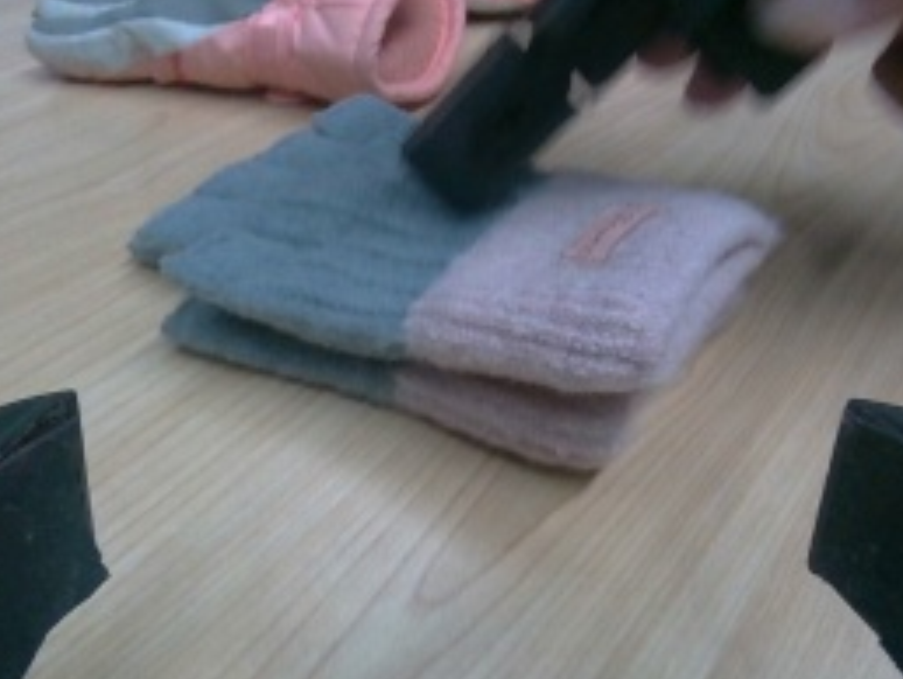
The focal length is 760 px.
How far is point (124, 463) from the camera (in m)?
0.169
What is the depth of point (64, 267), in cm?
22.9
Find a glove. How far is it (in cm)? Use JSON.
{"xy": [323, 40], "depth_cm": 27.8}
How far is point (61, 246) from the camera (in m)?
0.238
